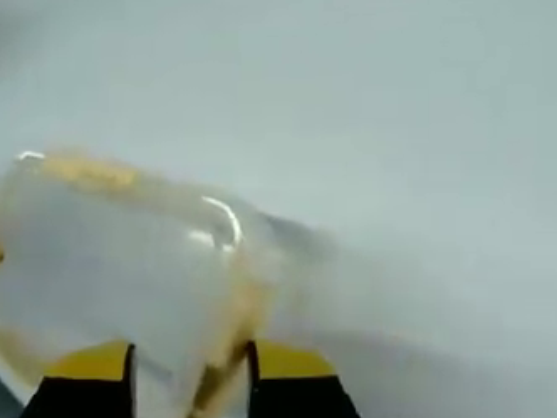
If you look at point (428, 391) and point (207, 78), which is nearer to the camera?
point (428, 391)

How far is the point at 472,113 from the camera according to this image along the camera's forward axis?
17.4 cm

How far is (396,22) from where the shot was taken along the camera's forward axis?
0.195m

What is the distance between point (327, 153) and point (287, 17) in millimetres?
103

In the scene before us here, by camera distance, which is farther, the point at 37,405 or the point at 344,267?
the point at 344,267

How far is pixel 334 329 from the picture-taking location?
179 millimetres

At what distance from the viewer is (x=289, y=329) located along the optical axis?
0.186 metres

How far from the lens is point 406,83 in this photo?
0.189m

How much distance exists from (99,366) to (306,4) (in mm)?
239

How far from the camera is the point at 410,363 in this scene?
0.539 ft

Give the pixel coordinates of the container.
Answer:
(114, 266)

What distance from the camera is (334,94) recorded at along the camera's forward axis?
0.201 m

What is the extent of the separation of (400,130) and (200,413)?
167mm

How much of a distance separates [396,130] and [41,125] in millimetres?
316

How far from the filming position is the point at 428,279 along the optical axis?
170 millimetres

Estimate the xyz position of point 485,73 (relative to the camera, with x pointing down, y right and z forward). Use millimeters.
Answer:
(-73, 128, 174)

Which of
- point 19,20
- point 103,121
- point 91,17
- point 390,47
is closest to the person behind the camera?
point 390,47

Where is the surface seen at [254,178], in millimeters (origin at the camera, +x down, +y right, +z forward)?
(-18, -14, 208)
